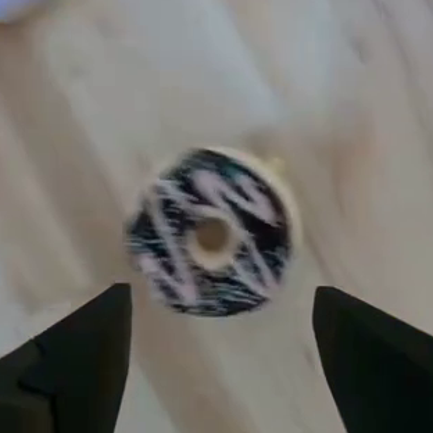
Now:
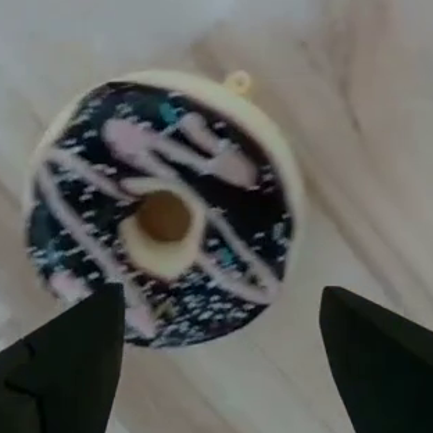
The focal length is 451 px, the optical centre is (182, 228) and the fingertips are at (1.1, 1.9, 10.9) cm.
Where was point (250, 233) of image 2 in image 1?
[265, 251]
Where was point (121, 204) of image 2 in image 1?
[192, 219]
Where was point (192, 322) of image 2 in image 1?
[220, 300]
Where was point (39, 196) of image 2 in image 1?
[145, 204]
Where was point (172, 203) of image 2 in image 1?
[221, 226]
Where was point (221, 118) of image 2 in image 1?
[261, 182]
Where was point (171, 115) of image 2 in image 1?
[232, 173]
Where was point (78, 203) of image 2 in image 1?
[167, 212]
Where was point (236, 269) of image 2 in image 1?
[253, 272]
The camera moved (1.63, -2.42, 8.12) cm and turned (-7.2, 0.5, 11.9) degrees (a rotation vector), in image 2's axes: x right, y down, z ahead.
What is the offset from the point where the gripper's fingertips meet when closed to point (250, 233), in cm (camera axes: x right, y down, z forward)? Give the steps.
In image 1: (265, 251)
Lens distortion: small
Without the rotation = (265, 251) rotated by (7.2, -0.5, -11.9) degrees = (258, 177)
Parallax in y = 177 − 233 = -56 px
Pixels from centre = 177 − 228 = -51 px
Depth = (focal length × move down − pixels from centre × move ahead) / parallax = (451 × (-2.42) − (-51) × 8.12) / (-56) = (-1091.42 − (-414.12)) / (-56) = -677.3 / (-56) = 12.1 cm
Right of the camera = (x − centre x) × depth / focal length = (250 − 182) × 12.1 / 451 = 1.8 cm
Down from the camera = (y − centre y) × depth / focal length = (233 − 228) × 12.1 / 451 = 0.1 cm
From the fingertips = (right, down, depth) − fingertips = (1.8, 0.1, 12.1) − (1.1, 1.9, 10.9) = (0.7, -1.8, 1.2) cm
Between the fingers? no
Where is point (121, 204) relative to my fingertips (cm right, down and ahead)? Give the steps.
In image 1: (192, 219)
Lens distortion: small
Without the rotation = (192, 219) rotated by (7.2, -0.5, -11.9) degrees = (180, 161)
Parallax in x = 180 − 121 = 59 px
Pixels from centre = 180 − 182 = -2 px
Depth = (focal length × move right − pixels from centre × move ahead) / parallax = (451 × 1.63 − (-2) × 8.12) / 59 = (735.13 − (-16.24)) / 59 = 751.37 / 59 = 12.7 cm
Right of the camera = (x − centre x) × depth / focal length = (121 − 182) × 12.7 / 451 = -1.7 cm
Down from the camera = (y − centre y) × depth / focal length = (204 − 228) × 12.7 / 451 = -0.7 cm
From the fingertips = (right, down, depth) − fingertips = (-1.7, -0.7, 12.7) − (1.1, 1.9, 10.9) = (-2.8, -2.6, 1.8) cm
Between the fingers? no
